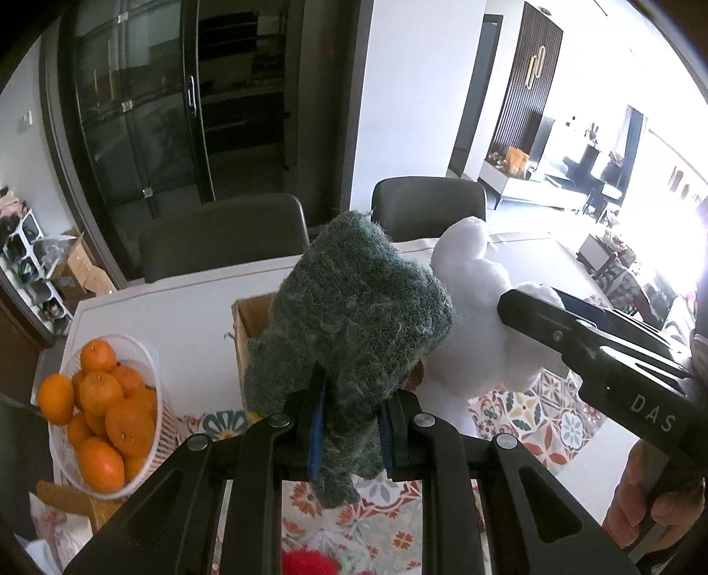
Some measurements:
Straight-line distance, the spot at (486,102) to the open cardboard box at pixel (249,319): 119.8 inches.
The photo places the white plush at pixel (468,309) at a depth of 5.0 inches.
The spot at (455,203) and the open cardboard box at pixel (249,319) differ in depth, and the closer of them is the open cardboard box at pixel (249,319).
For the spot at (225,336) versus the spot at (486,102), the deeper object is the spot at (486,102).
